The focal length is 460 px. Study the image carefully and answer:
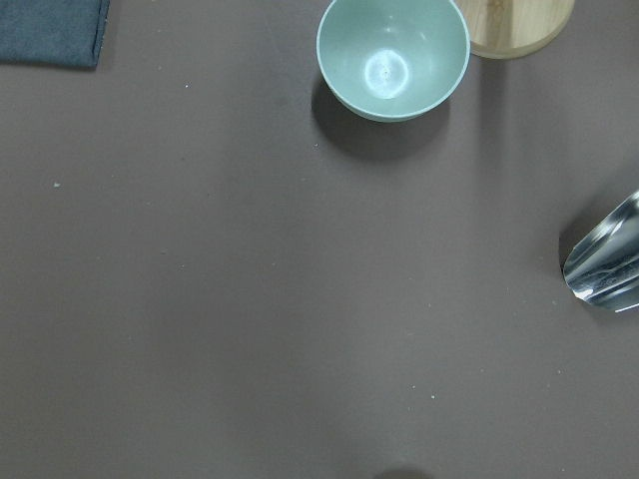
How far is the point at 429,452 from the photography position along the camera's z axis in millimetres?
413

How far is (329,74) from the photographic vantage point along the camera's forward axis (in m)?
0.415

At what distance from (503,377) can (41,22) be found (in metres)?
0.568

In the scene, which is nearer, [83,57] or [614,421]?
[614,421]

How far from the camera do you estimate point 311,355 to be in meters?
0.427

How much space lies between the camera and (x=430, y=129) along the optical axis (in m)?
0.447

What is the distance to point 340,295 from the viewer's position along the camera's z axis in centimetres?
43.2

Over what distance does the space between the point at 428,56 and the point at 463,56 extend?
4.4 cm

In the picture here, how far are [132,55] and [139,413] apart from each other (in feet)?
1.152

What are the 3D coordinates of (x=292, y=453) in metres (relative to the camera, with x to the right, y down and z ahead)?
(-0.026, 0.195, 0.418)

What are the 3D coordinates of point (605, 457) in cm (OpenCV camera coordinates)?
(25.2, 19.4, 40.6)

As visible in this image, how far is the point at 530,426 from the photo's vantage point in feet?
1.350

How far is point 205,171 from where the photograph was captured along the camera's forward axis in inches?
17.73

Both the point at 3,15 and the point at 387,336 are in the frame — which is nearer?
the point at 387,336

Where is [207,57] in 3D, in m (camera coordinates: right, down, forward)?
(-0.114, -0.182, 0.464)

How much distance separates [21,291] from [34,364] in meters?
0.071

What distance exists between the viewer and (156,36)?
0.469m

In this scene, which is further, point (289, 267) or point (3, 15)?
point (3, 15)

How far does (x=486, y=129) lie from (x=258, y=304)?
0.276 m

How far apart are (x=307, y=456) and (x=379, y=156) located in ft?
0.941

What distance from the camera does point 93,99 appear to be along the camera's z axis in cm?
46.4
